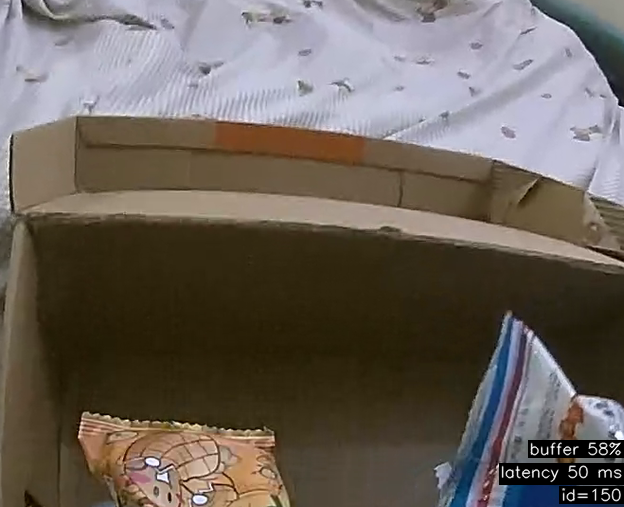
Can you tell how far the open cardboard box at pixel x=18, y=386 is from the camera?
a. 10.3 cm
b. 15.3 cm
b
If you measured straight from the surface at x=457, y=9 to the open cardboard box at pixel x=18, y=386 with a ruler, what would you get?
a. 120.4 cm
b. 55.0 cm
a
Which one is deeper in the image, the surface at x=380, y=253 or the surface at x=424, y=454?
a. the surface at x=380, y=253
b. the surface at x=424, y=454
b
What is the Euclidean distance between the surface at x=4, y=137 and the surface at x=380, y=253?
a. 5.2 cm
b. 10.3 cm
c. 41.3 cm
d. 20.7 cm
c
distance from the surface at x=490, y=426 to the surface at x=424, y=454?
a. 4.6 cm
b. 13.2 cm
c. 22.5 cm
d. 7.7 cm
b
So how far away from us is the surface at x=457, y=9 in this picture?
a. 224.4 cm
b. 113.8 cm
b
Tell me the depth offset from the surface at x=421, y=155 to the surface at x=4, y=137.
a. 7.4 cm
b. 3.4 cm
a
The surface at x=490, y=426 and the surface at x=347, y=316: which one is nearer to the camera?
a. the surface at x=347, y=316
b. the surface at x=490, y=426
b
